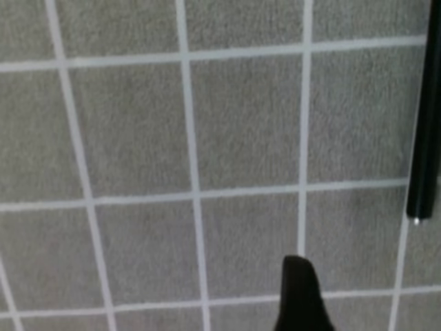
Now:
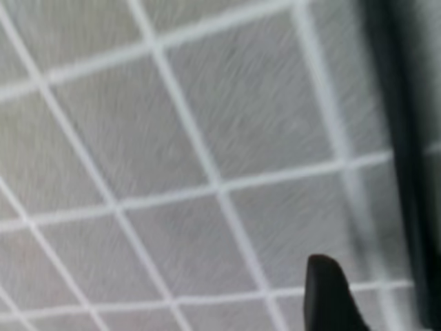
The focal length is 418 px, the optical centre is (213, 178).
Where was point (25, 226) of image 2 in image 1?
out of view
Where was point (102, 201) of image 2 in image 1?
[47, 53]
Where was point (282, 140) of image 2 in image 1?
[259, 14]
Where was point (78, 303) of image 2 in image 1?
out of view
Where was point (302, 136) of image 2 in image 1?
[277, 13]
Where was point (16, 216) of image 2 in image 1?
out of view
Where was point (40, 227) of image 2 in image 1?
out of view
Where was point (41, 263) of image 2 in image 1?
out of view
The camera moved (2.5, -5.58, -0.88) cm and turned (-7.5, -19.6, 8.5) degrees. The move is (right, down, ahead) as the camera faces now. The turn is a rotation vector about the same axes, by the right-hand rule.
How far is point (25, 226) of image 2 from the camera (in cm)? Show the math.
Match in image 1: out of view, so can't triangulate
Depth by eye ≈ 14.9 cm
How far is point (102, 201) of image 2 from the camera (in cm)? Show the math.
Match in image 1: (47, 53)
Lens distortion: small
Without the rotation = (47, 53) rotated by (7.5, 19.6, -8.5) degrees = (174, 18)
Shift in y = 18 − 201 = -183 px
Pixels from centre = 18 − 178 = -160 px
Depth = (focal length × move down − pixels from centre × move ahead) / shift = (418 × (-5.58) − (-160) × (-0.88)) / (-183) = (-2332.44 − 140.8) / (-183) = -2473.24 / (-183) = 13.5 cm
